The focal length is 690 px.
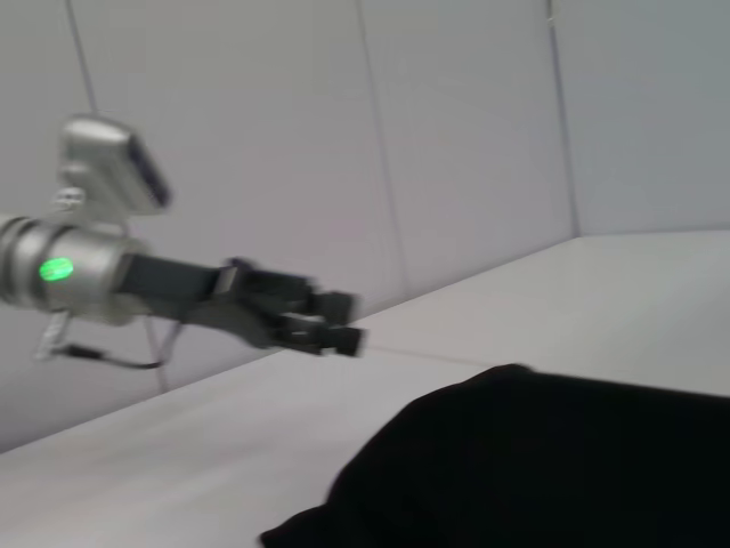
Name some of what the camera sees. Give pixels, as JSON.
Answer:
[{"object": "shirt", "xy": [548, 458]}]

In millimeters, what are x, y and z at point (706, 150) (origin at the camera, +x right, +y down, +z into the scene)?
(492, -186, 1025)

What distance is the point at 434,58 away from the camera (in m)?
1.03

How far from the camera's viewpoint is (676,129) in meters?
1.05

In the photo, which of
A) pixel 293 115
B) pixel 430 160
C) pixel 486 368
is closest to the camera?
pixel 486 368

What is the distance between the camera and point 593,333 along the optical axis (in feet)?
2.29

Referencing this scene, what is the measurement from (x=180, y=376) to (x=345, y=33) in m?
0.50

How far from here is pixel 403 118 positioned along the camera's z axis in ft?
3.30

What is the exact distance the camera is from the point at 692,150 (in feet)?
3.41

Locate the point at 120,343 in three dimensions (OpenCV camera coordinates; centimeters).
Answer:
(-28.4, 7.5, 78.5)

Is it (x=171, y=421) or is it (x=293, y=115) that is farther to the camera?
(x=293, y=115)

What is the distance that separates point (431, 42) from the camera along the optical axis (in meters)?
1.02

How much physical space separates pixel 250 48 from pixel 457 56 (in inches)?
13.68

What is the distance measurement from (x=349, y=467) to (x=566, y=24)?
90.5 centimetres

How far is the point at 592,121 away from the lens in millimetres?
1148

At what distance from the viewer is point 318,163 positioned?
0.93 meters

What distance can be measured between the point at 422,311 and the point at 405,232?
0.14 m

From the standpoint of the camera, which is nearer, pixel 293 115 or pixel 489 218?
pixel 293 115
